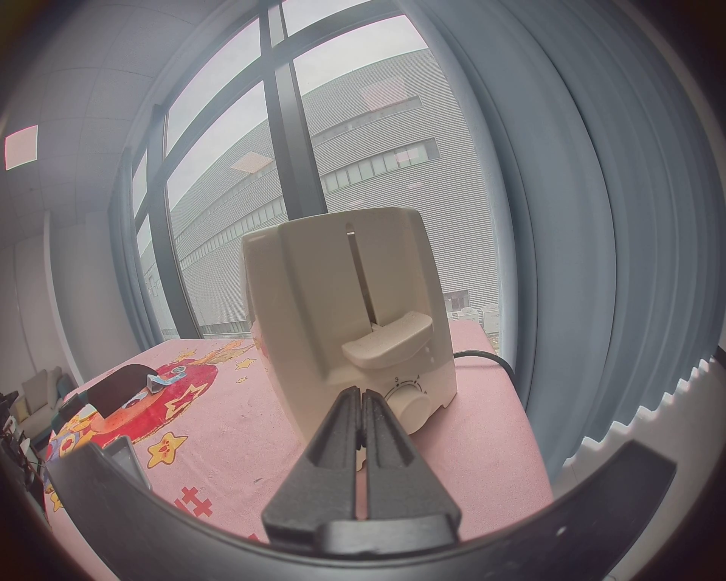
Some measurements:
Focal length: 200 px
Q: please estimate depth for the smooth cream toaster at column 333, row 295
I need it in m. Answer in JSON.
A: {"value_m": 0.095}
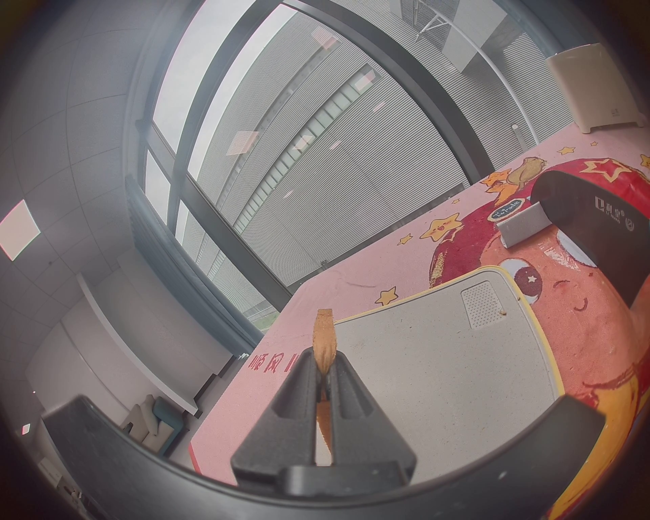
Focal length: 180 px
Q: please estimate depth for the point at column 213, row 338
I need it in m. Answer in JSON.
A: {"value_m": 2.672}
